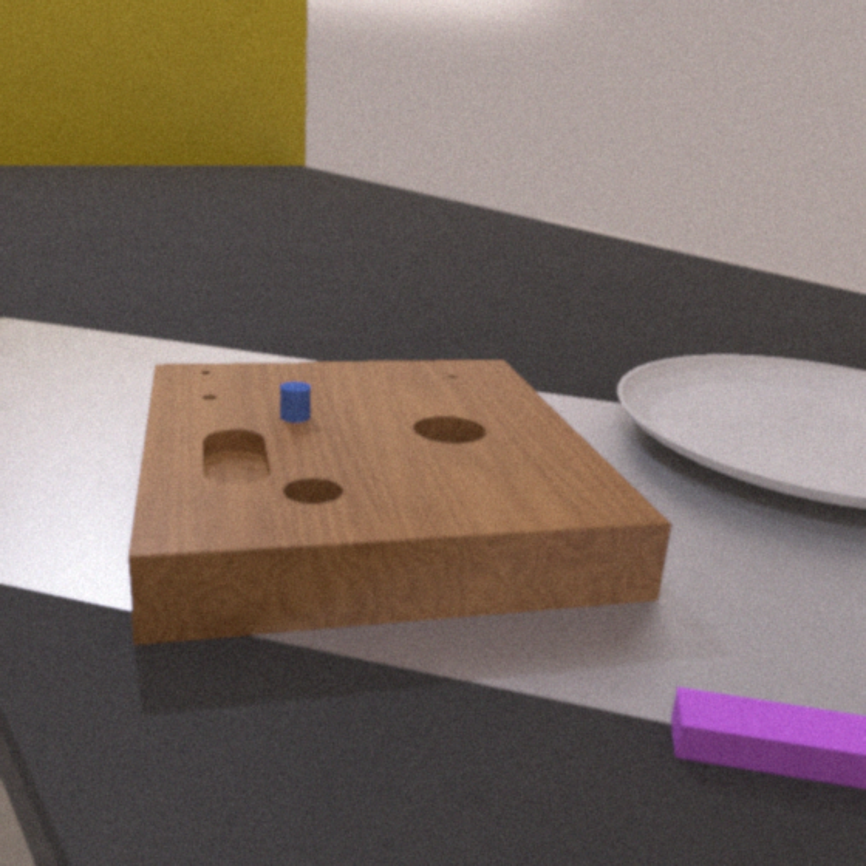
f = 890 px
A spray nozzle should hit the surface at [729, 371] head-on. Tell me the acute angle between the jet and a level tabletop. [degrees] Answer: 61°.
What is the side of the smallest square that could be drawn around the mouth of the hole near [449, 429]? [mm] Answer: 31 mm.
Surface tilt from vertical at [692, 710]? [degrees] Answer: 90°.
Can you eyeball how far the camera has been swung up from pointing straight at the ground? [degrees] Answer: 68°.
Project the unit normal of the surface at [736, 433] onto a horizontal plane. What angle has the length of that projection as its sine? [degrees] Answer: 0°.
